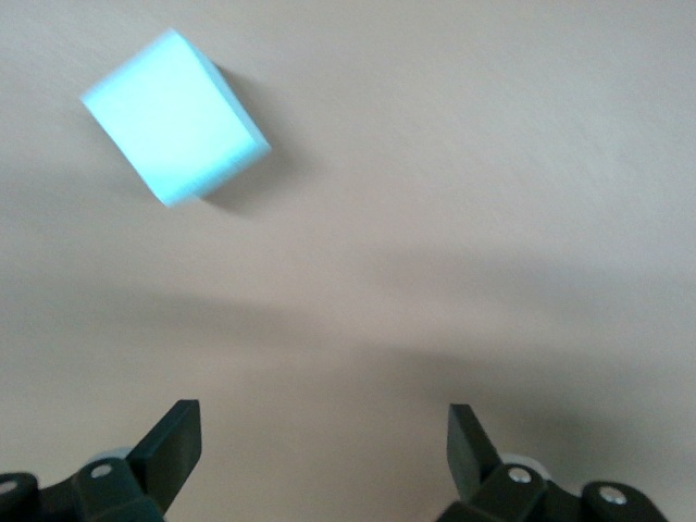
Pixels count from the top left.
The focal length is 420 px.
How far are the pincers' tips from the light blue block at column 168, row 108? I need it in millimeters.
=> Around 169 mm.
